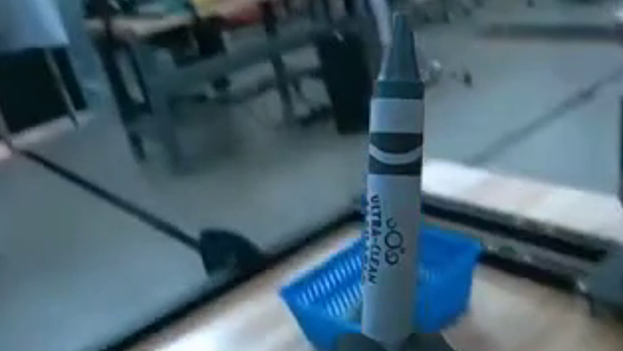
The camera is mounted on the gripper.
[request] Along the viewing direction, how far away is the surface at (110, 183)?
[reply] 385.3 centimetres or so.
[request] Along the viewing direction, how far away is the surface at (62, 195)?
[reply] 384.4 centimetres or so.
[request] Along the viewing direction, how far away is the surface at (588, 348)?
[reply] 48.4 centimetres or so.
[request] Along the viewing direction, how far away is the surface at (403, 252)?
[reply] 9.4 centimetres or so.
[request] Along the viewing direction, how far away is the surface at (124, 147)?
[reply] 448.3 centimetres or so.
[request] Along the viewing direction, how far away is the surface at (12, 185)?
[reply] 422.0 centimetres or so.
